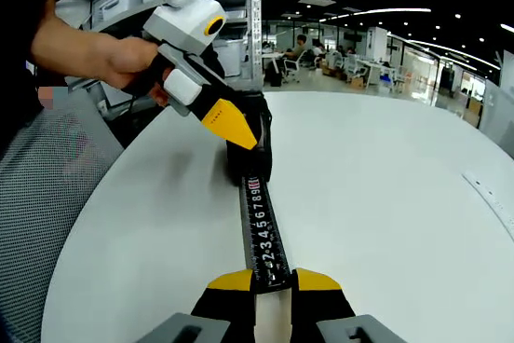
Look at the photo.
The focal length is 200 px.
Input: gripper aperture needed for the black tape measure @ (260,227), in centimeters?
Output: 2.5 cm
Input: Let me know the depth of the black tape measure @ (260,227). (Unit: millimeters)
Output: 142 mm
